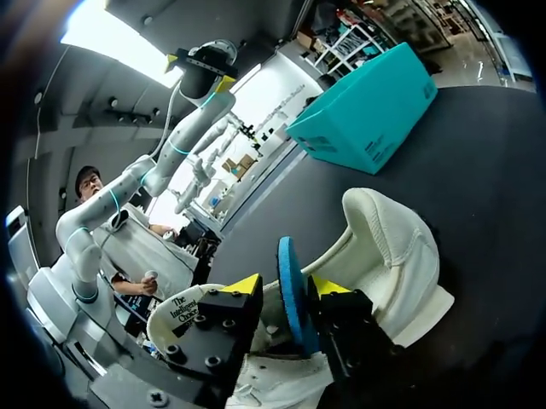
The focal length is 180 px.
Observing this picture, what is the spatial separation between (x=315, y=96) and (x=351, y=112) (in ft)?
15.719

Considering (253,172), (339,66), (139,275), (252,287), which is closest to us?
(252,287)

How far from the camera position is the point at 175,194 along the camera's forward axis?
1.755 metres

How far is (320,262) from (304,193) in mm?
343

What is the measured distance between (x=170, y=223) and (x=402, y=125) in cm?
586.0

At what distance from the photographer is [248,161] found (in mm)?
4267

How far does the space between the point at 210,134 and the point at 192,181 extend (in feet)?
1.854

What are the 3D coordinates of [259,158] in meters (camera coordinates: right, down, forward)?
(-0.656, -1.259, 4.218)

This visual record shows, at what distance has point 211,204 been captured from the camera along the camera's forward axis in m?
4.559

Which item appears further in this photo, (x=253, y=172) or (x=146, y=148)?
(x=146, y=148)

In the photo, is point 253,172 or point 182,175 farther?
point 182,175

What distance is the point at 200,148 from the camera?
133.3 centimetres

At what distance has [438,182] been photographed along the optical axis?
0.159 m

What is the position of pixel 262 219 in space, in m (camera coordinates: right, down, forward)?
(-0.084, 0.034, 0.614)

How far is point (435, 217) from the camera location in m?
0.144

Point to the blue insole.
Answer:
[287, 256]

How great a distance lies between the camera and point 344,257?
12.8cm

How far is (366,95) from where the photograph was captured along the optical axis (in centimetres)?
22.1
